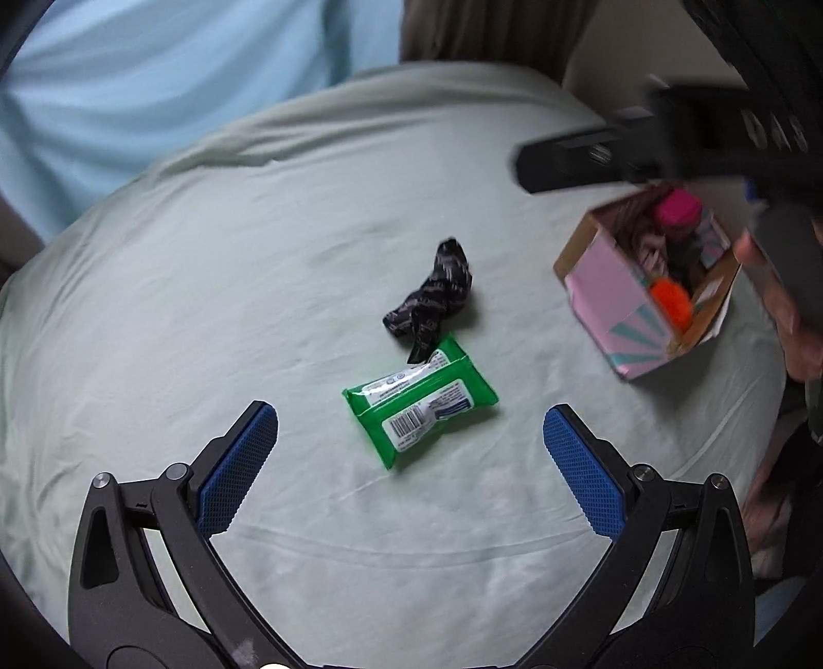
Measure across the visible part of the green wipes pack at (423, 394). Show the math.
Real size ≈ 10.1 cm
Edge pixels: (365, 430), (473, 365)
Size in the image = sqrt((473 - 365)^2 + (430 - 365)^2) = 126 px
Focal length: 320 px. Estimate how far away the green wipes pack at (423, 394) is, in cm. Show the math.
Distance = focal length * real size / size in the image = 320 * 10.1 / 126 = 25.7 cm
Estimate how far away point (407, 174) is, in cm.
39.8
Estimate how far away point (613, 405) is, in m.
0.261
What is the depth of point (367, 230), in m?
0.347
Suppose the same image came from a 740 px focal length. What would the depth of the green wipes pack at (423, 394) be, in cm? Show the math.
Distance = focal length * real size / size in the image = 740 * 10.1 / 126 = 59.3 cm
